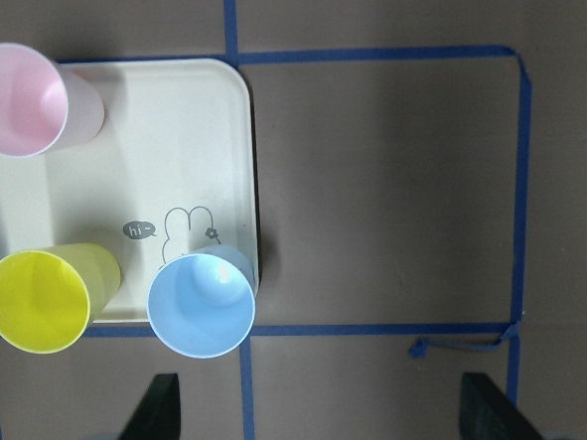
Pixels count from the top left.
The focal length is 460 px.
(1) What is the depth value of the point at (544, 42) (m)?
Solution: Estimated at 0.363 m.
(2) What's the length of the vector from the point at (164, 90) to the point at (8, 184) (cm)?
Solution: Best guess: 15.4 cm.
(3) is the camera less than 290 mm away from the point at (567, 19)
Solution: no
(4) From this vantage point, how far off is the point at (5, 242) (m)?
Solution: Roughly 0.389 m.
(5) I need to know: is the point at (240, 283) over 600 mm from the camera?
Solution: no
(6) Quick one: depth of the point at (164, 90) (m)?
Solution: The point at (164, 90) sits about 0.368 m away.
